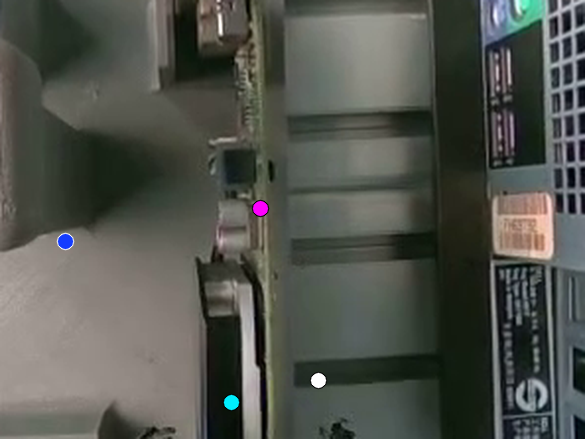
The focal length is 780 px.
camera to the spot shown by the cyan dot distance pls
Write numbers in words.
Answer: seven inches
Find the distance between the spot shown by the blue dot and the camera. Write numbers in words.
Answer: nine inches
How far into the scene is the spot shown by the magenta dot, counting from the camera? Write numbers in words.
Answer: seven inches
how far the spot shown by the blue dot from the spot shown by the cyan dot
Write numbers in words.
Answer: four inches
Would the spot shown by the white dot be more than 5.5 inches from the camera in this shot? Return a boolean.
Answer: true
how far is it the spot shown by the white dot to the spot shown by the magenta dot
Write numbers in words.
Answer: four inches
